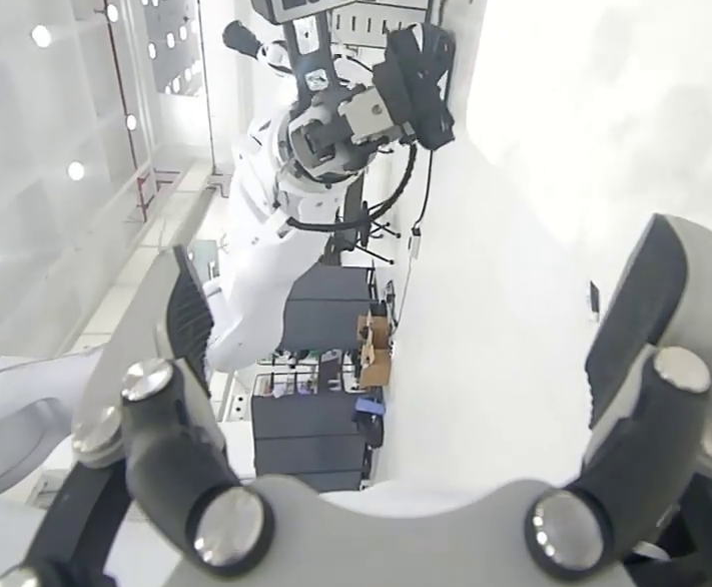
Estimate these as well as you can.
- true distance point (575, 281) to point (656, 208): 134 cm
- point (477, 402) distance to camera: 244 cm
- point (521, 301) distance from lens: 190 cm
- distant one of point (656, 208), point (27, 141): point (27, 141)
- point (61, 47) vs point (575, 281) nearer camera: point (575, 281)
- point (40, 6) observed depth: 495 cm
